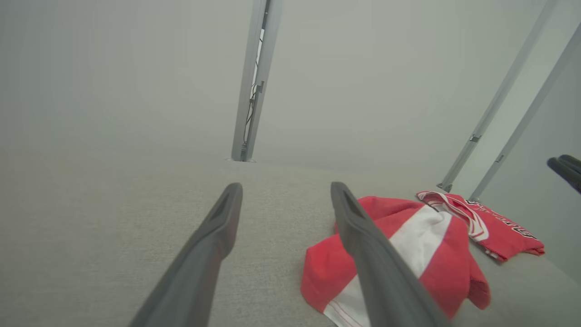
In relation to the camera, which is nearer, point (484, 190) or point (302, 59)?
point (302, 59)

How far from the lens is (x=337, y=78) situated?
0.701m

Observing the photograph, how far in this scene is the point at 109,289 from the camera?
0.565 ft

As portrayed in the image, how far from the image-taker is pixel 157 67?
55.1 centimetres

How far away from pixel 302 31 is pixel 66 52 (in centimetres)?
57.3

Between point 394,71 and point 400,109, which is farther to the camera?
point 400,109

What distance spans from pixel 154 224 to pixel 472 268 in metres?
0.311

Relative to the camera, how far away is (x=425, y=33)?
2.291ft

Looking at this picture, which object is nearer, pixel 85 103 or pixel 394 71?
pixel 85 103

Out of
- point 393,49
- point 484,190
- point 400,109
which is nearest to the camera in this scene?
point 393,49

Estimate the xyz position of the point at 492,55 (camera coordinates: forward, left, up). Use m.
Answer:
(0.798, -0.758, 0.445)

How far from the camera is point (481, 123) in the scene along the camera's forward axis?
3.089 ft

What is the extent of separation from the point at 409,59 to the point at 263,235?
77.6cm

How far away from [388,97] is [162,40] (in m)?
0.701

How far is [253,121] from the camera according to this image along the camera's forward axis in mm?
704

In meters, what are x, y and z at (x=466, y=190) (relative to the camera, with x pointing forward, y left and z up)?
(1.035, -0.836, -0.077)

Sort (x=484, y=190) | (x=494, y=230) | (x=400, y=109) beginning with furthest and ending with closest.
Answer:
(x=484, y=190) > (x=400, y=109) > (x=494, y=230)

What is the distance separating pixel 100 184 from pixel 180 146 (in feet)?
1.331

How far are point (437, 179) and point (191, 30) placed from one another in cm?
115.4

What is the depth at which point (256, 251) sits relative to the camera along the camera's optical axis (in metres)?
0.242

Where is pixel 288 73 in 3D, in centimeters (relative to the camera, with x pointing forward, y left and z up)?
(65.7, 0.7, 29.6)

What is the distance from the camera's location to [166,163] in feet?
1.221

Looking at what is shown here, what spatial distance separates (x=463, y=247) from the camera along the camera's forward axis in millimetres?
179
